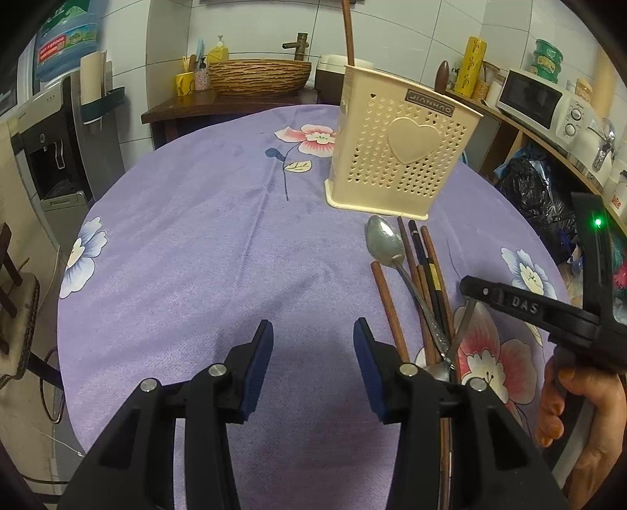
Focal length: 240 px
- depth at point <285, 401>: 5.1 in
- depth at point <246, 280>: 7.2 in
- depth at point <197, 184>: 10.2 in
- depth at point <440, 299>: 7.7 in
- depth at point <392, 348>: 3.5 in
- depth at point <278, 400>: 5.1 in
